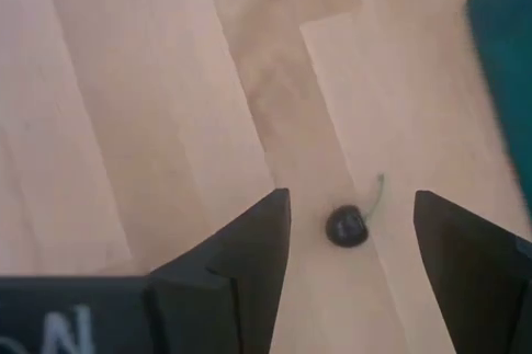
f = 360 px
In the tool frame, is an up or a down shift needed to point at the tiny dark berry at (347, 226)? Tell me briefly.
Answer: The gripper should go down.
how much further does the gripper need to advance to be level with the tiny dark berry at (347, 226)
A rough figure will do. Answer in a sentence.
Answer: In the gripper's forward direction, the gap from the tips to the tiny dark berry at (347, 226) measures 0.08 meters.
